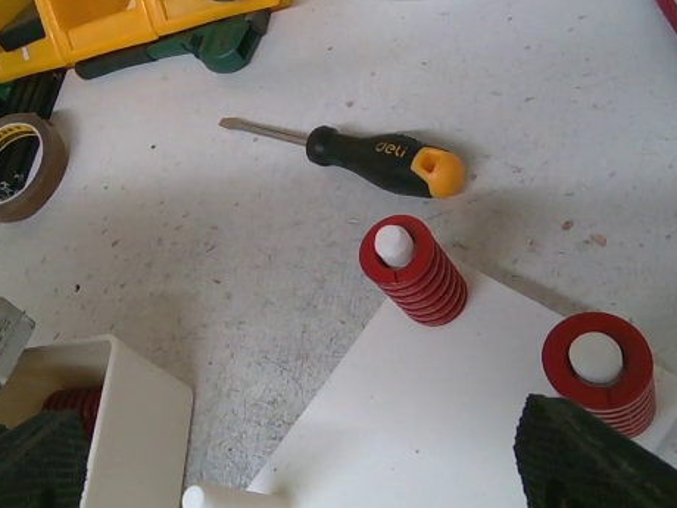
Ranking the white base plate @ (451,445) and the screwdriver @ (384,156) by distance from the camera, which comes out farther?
the screwdriver
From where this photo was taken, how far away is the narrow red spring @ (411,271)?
around 22.1 cm
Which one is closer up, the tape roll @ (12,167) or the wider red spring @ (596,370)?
the wider red spring
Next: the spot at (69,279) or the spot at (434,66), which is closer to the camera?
the spot at (434,66)
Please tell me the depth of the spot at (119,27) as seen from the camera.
around 46.7 cm
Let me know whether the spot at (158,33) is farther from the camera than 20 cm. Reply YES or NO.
YES
